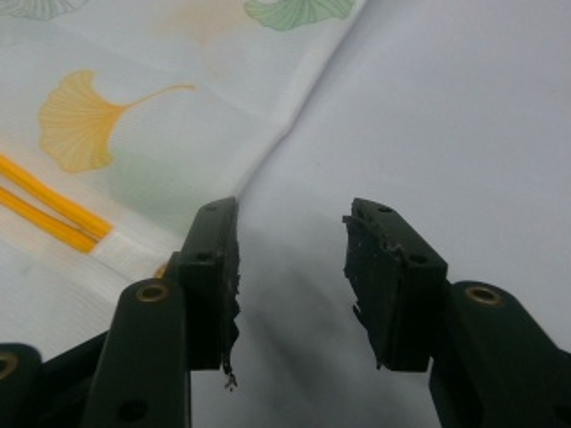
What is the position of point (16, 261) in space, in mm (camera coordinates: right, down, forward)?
(-95, 17, 130)

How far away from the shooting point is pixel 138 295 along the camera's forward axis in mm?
70

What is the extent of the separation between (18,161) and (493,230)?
0.606ft

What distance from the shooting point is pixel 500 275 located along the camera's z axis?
142mm

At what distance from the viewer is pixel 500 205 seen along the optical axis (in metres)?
0.156

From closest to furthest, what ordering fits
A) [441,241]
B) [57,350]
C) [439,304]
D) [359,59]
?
[439,304], [57,350], [441,241], [359,59]

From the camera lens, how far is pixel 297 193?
151 mm

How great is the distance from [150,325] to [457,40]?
214mm

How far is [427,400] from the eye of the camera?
0.120 m

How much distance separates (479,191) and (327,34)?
0.335ft

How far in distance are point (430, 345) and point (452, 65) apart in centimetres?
16.6

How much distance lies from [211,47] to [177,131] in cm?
5.5

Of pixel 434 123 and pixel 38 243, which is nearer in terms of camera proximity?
pixel 38 243

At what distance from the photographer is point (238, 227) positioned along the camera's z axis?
0.464 feet

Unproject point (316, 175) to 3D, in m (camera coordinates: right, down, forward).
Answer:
(0.012, -0.015, 0.156)

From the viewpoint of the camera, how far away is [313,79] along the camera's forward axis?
0.592 ft

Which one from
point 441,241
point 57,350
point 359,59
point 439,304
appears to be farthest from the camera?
point 359,59

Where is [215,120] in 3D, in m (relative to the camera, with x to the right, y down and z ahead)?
(-0.031, -0.040, 0.165)

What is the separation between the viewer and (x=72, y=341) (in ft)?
0.393

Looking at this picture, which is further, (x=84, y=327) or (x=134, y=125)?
(x=134, y=125)

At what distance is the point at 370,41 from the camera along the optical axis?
20.0 centimetres

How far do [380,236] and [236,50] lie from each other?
0.139 metres

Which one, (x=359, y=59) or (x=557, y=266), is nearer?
(x=557, y=266)
